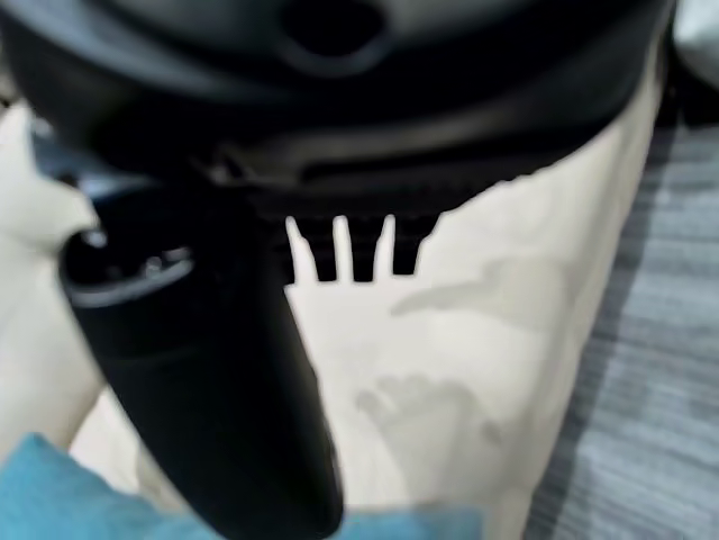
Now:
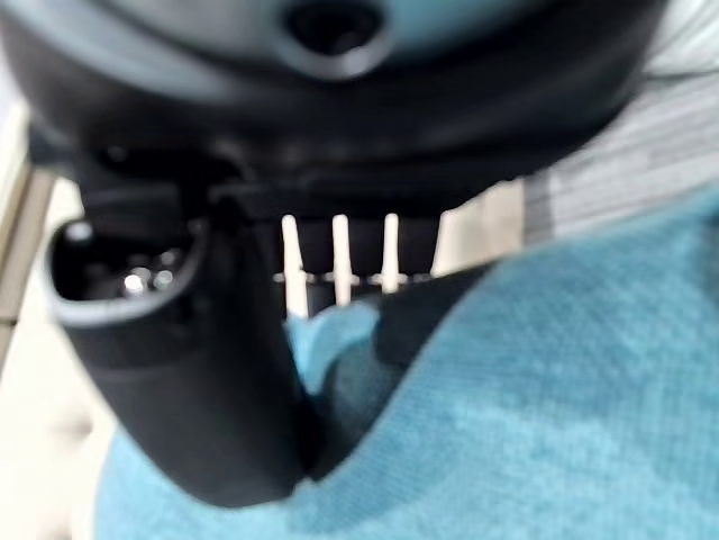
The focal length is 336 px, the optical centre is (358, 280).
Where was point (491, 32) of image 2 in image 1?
on the gripper
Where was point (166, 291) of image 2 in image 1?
moved
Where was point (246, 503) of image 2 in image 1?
out of view
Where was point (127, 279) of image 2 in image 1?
moved
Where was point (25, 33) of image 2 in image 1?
on the gripper
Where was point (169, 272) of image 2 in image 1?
moved
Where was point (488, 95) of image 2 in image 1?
on the gripper
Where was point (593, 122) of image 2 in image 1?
on the gripper
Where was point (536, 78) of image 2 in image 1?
on the gripper
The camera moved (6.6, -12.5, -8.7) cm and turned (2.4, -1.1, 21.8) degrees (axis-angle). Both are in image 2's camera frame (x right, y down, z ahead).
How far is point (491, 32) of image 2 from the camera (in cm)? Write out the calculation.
In image 1: it moves with the camera, so can't triangulate
Depth ≈ 4.3 cm
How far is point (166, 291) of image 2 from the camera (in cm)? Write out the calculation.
In image 1: it moved, so can't triangulate
Depth ≈ 5.7 cm
